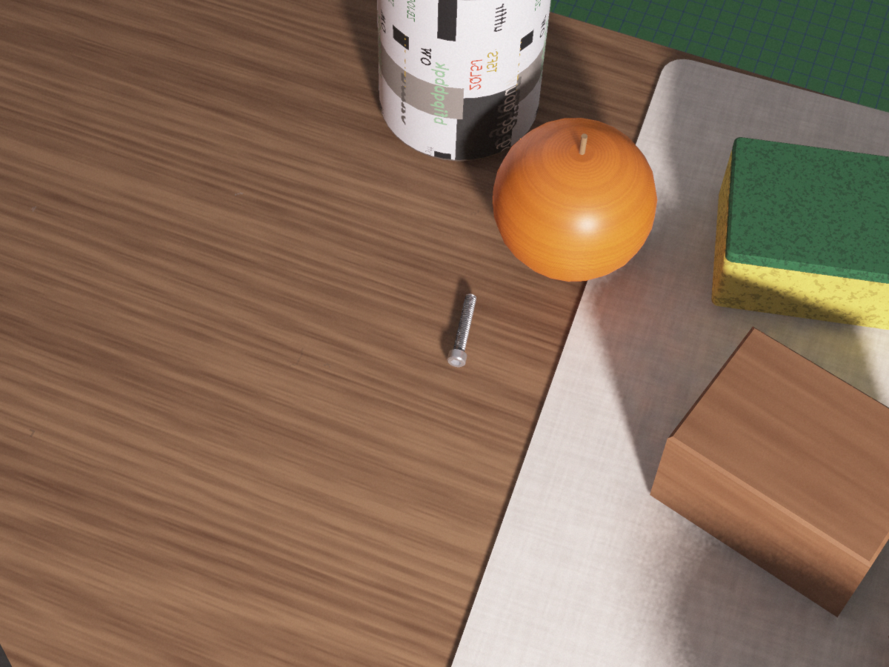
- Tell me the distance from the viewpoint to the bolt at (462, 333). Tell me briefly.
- About 62.8 cm from the camera.
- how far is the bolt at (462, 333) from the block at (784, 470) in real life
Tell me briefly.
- Around 15.0 cm, point to point.
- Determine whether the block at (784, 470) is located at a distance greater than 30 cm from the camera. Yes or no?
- Yes.
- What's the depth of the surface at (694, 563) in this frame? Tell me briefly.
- 58.0 cm, roughly.
